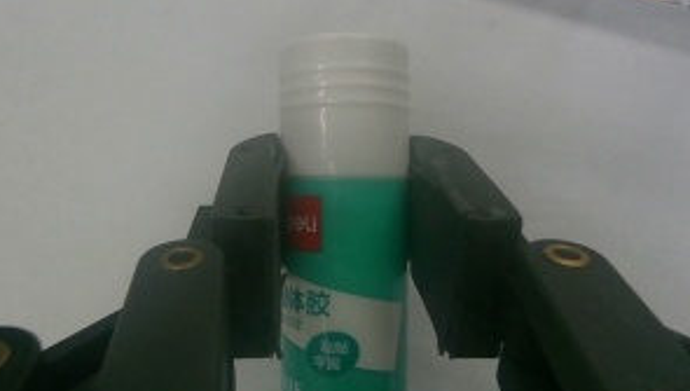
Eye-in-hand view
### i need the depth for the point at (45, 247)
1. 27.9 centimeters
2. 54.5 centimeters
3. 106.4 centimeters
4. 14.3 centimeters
4. 14.3 centimeters

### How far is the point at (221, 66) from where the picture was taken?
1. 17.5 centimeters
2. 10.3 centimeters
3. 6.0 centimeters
1. 17.5 centimeters

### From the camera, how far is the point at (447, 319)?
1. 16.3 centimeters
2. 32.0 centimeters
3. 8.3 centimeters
3. 8.3 centimeters

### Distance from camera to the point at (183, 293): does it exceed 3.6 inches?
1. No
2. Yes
1. No

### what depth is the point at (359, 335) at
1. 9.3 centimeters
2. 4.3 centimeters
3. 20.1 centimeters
1. 9.3 centimeters

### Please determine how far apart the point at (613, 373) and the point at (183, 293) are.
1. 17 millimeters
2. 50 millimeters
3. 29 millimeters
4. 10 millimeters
2. 50 millimeters

